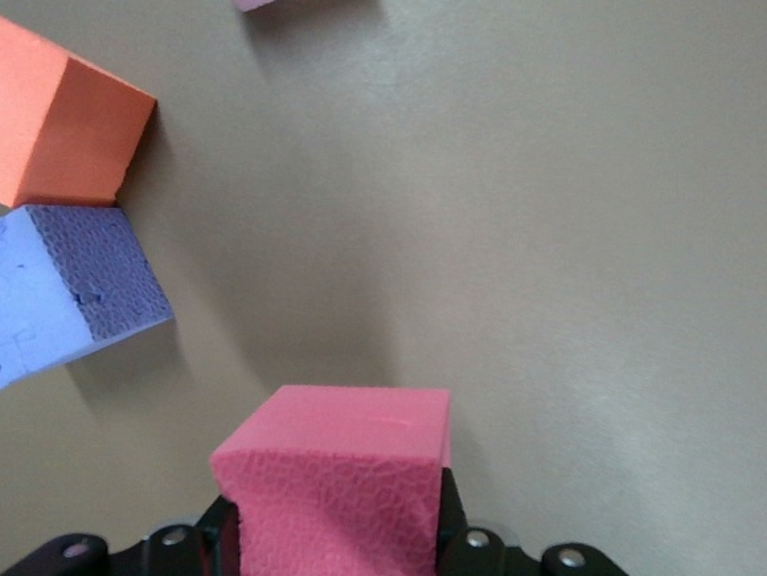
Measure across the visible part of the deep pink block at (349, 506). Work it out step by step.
Real size: about 5.1 cm
Edge pixels: (238, 506), (438, 506)
Apparent size = 438 - 238 = 200 px
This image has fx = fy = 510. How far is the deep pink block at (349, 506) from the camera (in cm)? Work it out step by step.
Distance = focal length * real size / apparent size = 510 * 5.1 / 200 = 13.0 cm
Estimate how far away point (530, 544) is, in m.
0.256
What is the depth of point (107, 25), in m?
0.237
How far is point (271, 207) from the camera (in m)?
0.242
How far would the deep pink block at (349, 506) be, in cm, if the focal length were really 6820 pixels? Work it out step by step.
Distance = focal length * real size / apparent size = 6820 * 5.1 / 200 = 173.9 cm
